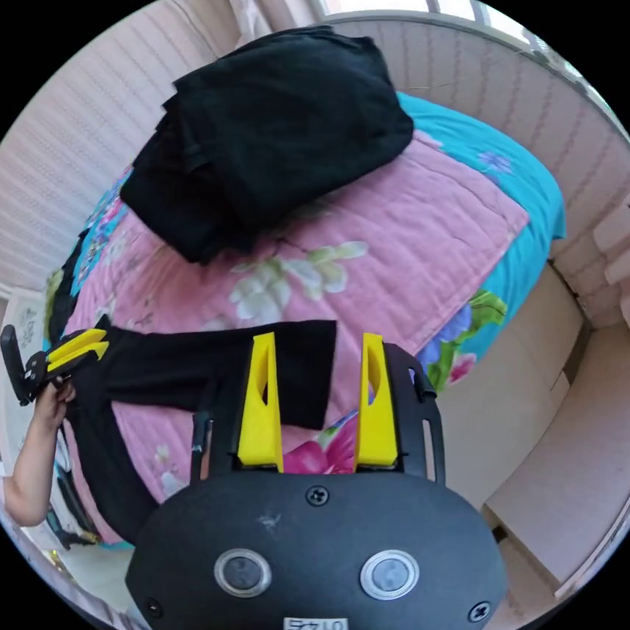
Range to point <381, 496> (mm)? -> 39 mm
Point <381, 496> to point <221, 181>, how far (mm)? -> 276 mm
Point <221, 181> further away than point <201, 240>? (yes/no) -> no
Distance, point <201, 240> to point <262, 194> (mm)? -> 97 mm
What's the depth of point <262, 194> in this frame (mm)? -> 211 mm
